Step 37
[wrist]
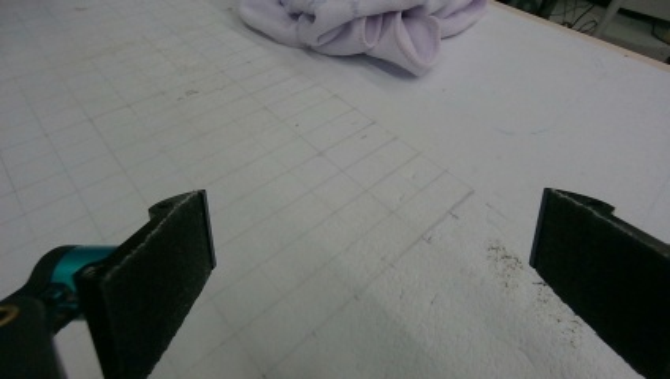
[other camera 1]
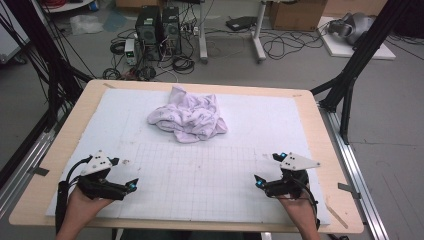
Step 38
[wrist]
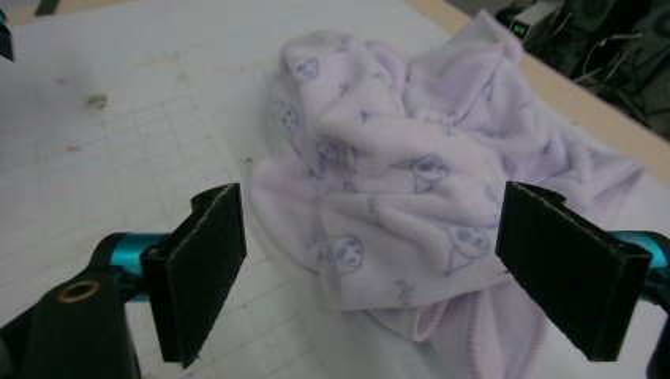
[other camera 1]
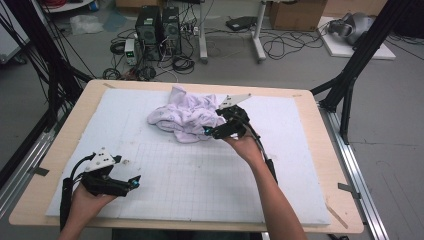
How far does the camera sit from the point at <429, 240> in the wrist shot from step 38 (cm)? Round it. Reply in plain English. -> The camera sees the point at <429, 240> in the wrist shot from step 38 at a depth of 15cm.
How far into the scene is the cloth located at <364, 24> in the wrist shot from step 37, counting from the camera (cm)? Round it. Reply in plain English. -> Looking through the camera, the cloth located at <364, 24> in the wrist shot from step 37 is about 26cm away.
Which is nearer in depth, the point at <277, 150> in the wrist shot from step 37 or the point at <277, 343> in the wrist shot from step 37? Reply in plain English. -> Looking at the point at <277, 150> in the wrist shot from step 37 and the point at <277, 343> in the wrist shot from step 37, what sits nearer the lens is the point at <277, 343> in the wrist shot from step 37.
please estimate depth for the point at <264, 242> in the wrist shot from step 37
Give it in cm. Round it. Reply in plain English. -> The point at <264, 242> in the wrist shot from step 37 sits 16cm from the camera.
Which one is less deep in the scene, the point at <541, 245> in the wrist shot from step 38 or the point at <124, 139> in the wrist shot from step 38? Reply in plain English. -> Of the point at <541, 245> in the wrist shot from step 38 and the point at <124, 139> in the wrist shot from step 38, the camera is closer to the point at <541, 245> in the wrist shot from step 38.
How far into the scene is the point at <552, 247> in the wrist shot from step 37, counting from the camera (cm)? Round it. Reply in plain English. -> Seen from the camera, the point at <552, 247> in the wrist shot from step 37 lies at a depth of 8cm.
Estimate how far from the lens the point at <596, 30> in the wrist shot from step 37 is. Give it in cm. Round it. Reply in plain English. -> Relative to the camera, the point at <596, 30> in the wrist shot from step 37 sits at a depth of 144cm.
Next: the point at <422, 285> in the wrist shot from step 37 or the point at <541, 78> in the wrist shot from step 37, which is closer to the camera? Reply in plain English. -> Comparing the point at <422, 285> in the wrist shot from step 37 and the point at <541, 78> in the wrist shot from step 37, the smaller distance from the camera belongs to the point at <422, 285> in the wrist shot from step 37.
